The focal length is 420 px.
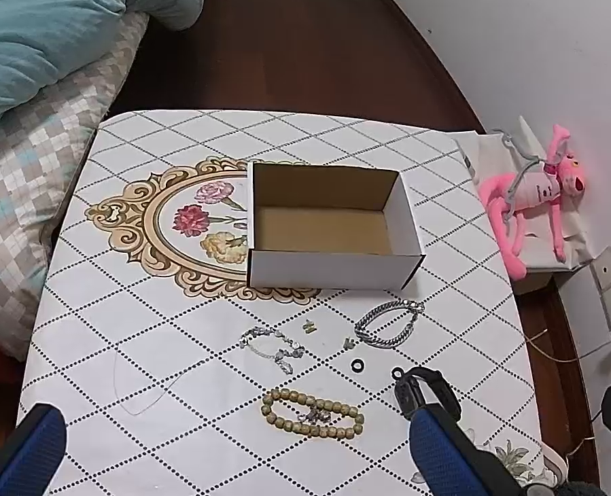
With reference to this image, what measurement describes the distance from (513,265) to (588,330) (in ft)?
1.084

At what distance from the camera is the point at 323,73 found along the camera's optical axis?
1534mm

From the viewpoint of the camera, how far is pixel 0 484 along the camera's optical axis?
5.8 cm

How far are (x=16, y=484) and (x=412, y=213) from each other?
430mm

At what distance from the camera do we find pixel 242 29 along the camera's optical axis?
1.682 metres

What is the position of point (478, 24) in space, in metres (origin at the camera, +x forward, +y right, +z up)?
(1.260, 0.652, 0.802)

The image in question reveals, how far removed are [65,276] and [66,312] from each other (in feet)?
0.154

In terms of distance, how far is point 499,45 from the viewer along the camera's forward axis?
1157mm

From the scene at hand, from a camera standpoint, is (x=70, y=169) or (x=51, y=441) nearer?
(x=51, y=441)

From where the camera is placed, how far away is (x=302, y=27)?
1.763 metres

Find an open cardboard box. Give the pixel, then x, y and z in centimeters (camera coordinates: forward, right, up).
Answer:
(330, 230), at (50.2, 3.0, 2.1)

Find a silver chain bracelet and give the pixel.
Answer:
(388, 322)

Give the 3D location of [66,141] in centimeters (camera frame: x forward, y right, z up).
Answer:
(52.4, -34.1, 16.4)

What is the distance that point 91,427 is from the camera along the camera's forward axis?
1.075 ft

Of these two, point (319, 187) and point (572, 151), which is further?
point (572, 151)

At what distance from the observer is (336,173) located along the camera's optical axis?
0.476 metres

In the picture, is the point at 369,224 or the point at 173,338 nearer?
the point at 173,338

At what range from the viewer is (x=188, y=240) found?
46.5 centimetres

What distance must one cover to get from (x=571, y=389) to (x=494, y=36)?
42.96 inches
